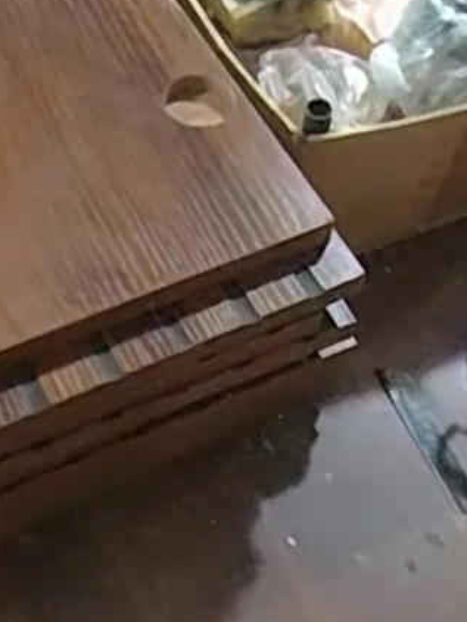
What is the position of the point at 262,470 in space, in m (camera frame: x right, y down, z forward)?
(0.016, 0.086, 0.511)

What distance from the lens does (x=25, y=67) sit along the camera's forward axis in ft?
1.539

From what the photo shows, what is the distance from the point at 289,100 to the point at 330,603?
0.267 metres

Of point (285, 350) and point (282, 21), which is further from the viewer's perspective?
point (282, 21)

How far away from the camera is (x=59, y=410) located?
0.390 meters

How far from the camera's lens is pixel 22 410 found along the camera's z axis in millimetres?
387

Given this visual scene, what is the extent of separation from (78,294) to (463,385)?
0.256 metres

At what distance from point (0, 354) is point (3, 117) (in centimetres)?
12.9

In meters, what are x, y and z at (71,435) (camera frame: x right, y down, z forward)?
(-0.070, 0.054, 0.413)

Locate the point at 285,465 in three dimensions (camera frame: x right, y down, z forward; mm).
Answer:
(28, 83, 514)

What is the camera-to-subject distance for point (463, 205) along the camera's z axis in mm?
594

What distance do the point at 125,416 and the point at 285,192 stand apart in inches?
4.84

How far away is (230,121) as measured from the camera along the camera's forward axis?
0.456m

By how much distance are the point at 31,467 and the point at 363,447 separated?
190mm

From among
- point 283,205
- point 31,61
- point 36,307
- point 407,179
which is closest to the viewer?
point 36,307

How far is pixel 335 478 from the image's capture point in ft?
1.688

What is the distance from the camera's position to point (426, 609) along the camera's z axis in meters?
0.477

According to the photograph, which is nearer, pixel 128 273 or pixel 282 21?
pixel 128 273

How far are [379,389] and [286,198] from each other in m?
0.160

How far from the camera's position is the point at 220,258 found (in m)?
0.414

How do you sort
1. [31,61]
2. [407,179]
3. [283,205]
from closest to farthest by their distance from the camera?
1. [283,205]
2. [31,61]
3. [407,179]

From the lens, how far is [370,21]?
1.945 ft

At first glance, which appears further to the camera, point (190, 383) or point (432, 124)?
point (432, 124)
